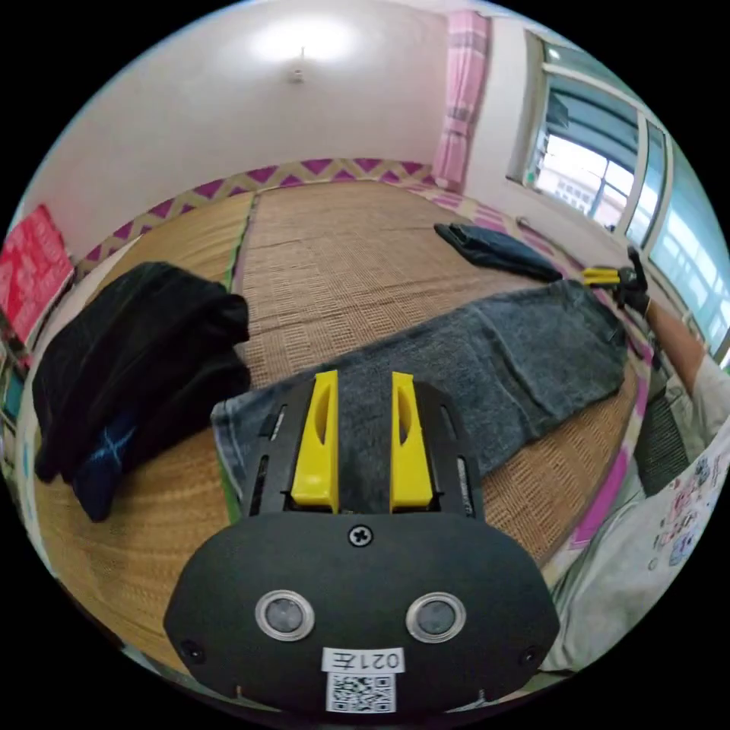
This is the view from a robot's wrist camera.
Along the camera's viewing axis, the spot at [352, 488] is 9 in out.
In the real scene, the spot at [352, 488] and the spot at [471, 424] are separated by 8 in, point to point.
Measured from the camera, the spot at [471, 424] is 11 in away.
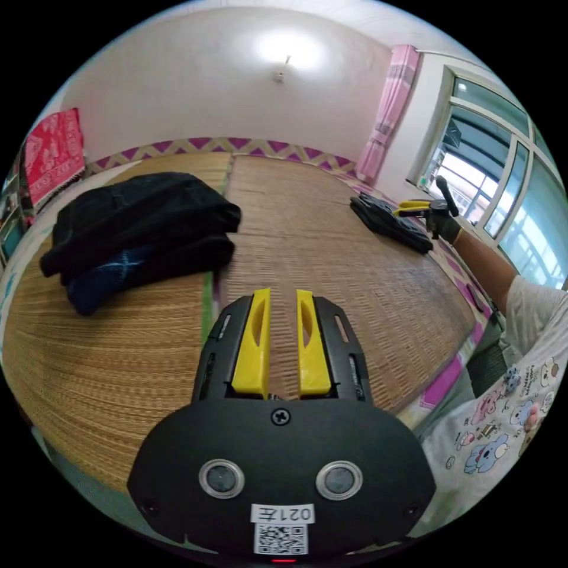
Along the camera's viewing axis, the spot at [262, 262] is 17 in out.
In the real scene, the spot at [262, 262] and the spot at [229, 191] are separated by 21 in, point to point.
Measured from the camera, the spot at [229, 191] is 28 in away.
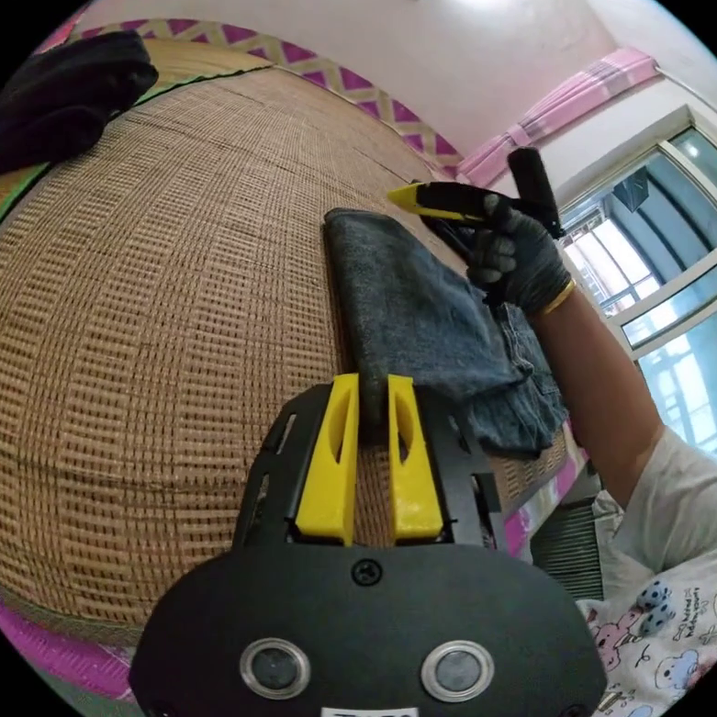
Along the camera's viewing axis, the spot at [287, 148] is 17 in out.
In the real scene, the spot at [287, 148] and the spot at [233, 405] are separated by 21 in, point to point.
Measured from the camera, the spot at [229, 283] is 9 in away.
